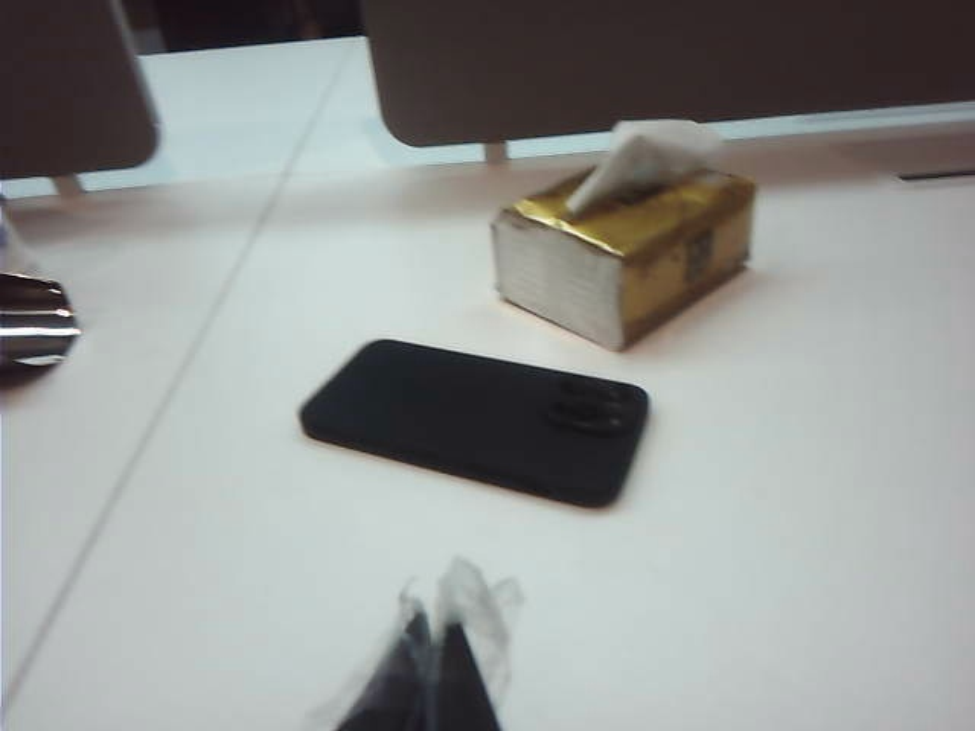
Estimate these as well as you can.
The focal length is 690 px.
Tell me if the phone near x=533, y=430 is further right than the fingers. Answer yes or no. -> yes
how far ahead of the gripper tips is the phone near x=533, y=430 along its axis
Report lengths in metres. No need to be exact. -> Approx. 0.20 metres.
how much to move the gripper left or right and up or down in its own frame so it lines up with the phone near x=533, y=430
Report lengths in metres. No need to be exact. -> Right 0.02 metres, then down 0.10 metres.
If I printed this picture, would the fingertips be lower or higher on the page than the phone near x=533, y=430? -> Lower.
